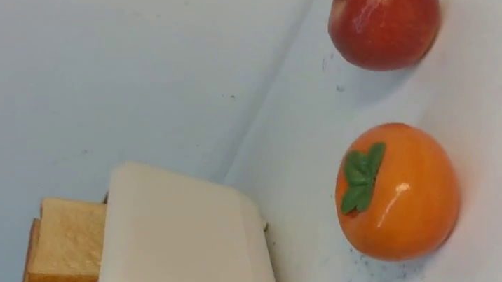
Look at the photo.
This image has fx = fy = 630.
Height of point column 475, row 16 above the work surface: 0 centimetres
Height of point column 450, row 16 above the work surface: 0 centimetres
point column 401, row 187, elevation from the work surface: 5 centimetres
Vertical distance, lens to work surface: 24 centimetres
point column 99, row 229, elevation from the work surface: 17 centimetres
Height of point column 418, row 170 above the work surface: 4 centimetres
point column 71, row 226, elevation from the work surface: 19 centimetres
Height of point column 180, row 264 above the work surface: 11 centimetres
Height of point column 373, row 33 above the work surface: 5 centimetres
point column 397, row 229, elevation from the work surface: 4 centimetres
